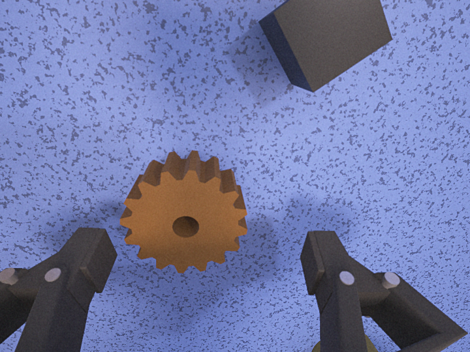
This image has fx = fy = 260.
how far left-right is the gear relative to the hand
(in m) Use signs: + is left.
+0.010
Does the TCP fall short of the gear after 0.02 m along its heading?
No.
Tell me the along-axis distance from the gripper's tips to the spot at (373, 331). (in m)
0.011
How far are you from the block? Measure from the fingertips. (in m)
0.087
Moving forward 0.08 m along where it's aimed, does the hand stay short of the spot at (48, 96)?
No.
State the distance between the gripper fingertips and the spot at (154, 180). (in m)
0.035
